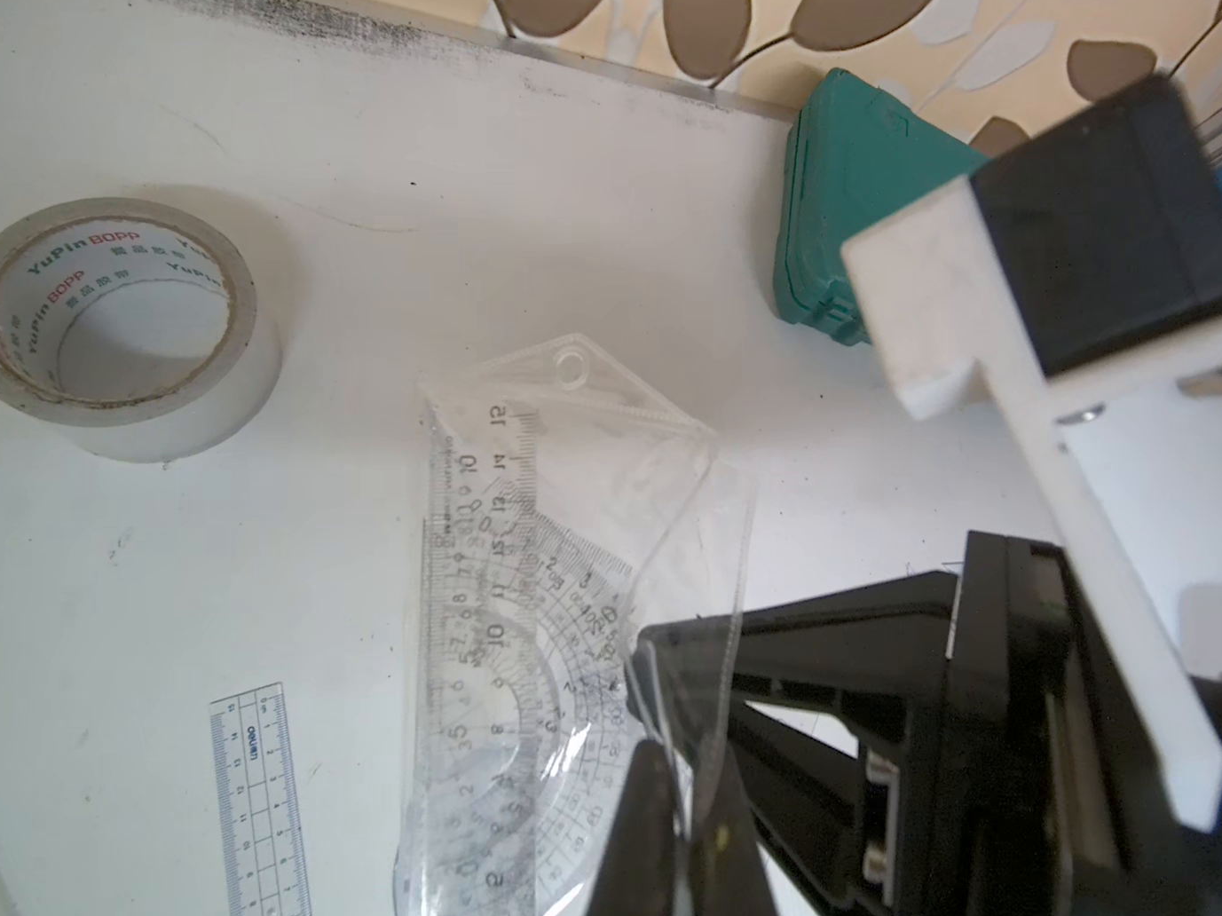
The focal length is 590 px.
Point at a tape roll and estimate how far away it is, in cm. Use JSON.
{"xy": [114, 330], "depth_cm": 27.8}
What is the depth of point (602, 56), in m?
0.46
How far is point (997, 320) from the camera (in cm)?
8.3
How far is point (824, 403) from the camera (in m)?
0.42
